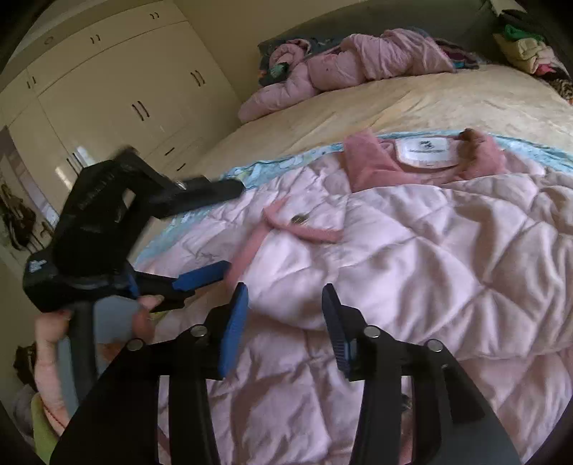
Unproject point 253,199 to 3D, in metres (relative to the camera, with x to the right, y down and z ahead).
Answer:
(-0.050, -0.057, 0.345)

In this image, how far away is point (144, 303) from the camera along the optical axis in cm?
14.8

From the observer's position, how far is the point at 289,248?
0.662ft

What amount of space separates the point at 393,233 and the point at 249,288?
0.129 meters

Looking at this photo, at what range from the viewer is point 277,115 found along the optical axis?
110.0cm

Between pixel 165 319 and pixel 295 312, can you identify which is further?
pixel 165 319

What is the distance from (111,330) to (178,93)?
8.096ft

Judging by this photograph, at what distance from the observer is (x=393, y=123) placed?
16.42 inches

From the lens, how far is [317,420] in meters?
0.107

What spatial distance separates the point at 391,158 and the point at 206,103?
2.452 m

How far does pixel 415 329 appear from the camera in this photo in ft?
0.359

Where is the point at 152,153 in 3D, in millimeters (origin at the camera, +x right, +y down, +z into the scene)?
(-1234, -765, 1692)

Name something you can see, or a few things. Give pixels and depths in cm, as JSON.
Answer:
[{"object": "beige bedspread", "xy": [411, 100], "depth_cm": 48.0}, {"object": "large pink quilted jacket", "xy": [411, 250], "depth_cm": 14.7}]

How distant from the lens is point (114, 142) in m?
1.380

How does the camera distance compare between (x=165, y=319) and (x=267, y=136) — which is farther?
(x=267, y=136)

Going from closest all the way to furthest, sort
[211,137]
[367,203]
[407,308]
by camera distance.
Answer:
[407,308]
[367,203]
[211,137]

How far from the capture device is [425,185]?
0.185 meters

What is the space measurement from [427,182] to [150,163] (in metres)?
2.134
